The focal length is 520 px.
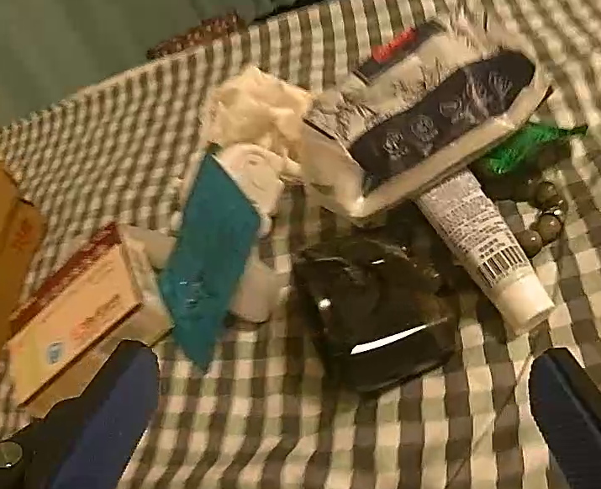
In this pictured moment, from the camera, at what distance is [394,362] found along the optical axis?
0.631 feet

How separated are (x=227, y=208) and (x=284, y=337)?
0.218 feet

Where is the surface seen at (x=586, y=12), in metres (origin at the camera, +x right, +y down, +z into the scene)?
(0.196, -0.158, 0.292)

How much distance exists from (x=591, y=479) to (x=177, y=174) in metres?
0.328

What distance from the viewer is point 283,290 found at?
0.848 ft

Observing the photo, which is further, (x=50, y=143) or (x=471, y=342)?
(x=50, y=143)

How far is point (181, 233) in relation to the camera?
26.6cm

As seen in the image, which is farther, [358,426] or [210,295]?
[210,295]

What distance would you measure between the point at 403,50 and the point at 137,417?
194mm

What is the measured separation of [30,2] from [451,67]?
113.3 cm

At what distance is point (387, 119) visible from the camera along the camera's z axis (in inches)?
8.70

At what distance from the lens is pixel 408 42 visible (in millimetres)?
225

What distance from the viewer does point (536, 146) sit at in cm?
22.4

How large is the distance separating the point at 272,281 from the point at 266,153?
2.95 inches

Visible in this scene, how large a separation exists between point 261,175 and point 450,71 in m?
0.116

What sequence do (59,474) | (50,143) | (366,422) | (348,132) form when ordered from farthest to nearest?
(50,143) > (348,132) > (366,422) > (59,474)

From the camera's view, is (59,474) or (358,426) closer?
(59,474)

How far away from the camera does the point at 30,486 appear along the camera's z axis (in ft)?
0.223

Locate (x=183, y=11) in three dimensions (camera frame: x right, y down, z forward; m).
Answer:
(-0.411, -0.781, 1.609)

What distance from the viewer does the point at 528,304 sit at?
0.180m

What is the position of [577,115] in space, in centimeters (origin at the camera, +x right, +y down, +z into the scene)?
(14.7, -6.7, 24.3)

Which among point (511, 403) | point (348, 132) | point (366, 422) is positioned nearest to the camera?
point (511, 403)

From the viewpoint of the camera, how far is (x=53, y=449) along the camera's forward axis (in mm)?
76
